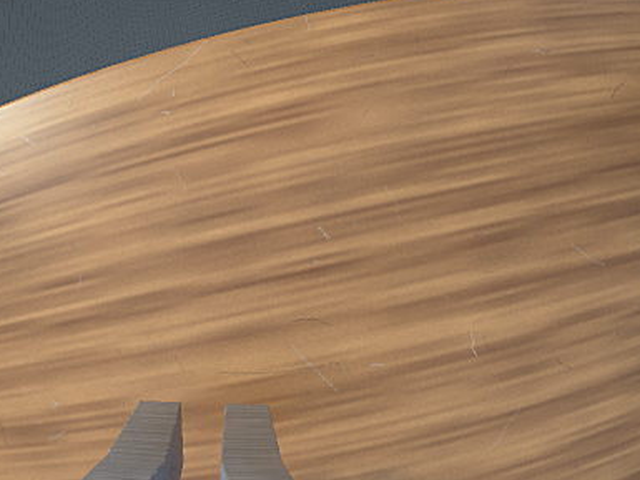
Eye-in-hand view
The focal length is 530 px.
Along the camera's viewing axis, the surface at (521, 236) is 14.6 cm out.
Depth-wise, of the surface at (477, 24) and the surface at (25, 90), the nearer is the surface at (477, 24).
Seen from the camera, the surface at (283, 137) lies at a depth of 14.9 cm.
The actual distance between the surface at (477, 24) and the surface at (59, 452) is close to 18.5 cm.
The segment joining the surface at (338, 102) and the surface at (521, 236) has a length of 6.5 cm.
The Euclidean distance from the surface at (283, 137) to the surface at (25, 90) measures 88.9 cm.
